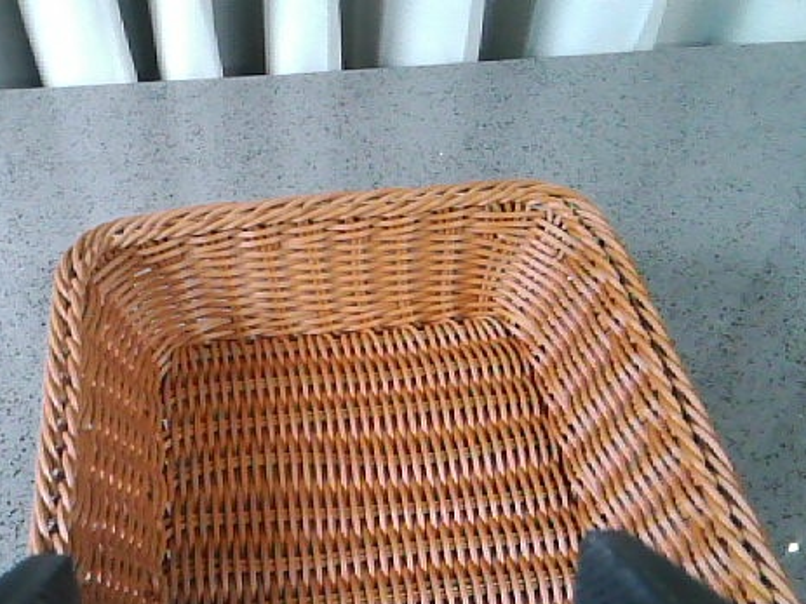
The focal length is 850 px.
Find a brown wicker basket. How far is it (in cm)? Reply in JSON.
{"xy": [105, 281], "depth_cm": 37.4}
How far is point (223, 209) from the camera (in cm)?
38.5
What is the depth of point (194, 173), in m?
0.51
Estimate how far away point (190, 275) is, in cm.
39.3
